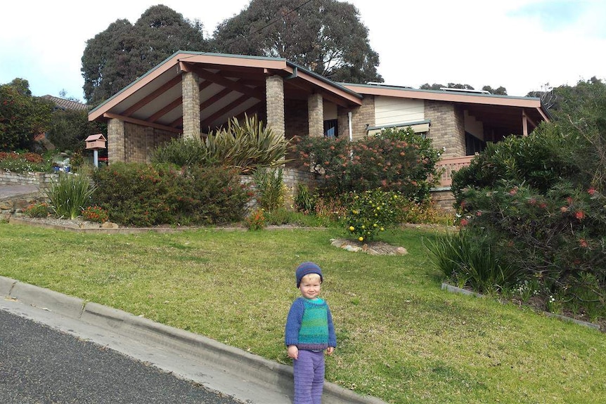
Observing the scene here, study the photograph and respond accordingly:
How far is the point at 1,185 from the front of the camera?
17906mm

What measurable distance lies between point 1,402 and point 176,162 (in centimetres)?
1048

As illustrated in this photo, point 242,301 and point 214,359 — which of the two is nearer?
point 214,359

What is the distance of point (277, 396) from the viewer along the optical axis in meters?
4.07

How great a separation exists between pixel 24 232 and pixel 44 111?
18.2m

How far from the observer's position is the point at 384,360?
4391 millimetres

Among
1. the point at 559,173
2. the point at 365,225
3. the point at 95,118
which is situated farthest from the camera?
the point at 95,118

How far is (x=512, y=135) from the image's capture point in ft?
34.4

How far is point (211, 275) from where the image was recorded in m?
7.25

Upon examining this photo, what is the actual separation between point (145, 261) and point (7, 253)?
2.19 meters

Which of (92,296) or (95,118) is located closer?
(92,296)

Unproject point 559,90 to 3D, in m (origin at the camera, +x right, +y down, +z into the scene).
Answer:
(4.01, -1.74, 7.89)

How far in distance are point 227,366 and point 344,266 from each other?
4.38 metres

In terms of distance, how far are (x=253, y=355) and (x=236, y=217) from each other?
329 inches

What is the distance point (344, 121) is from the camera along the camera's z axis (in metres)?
19.9

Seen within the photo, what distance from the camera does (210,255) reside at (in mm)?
8945

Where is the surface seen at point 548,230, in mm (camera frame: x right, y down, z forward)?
(3136, 369, 6457)

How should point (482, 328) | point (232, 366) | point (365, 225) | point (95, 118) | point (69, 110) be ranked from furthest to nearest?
point (69, 110)
point (95, 118)
point (365, 225)
point (482, 328)
point (232, 366)

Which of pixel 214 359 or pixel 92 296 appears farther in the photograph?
pixel 92 296

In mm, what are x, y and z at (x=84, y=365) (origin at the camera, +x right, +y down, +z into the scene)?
(-1841, 1377, 4242)

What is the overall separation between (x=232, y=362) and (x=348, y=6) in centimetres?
3625

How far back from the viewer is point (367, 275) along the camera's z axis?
26.2 ft

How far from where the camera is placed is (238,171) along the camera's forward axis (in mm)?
13906
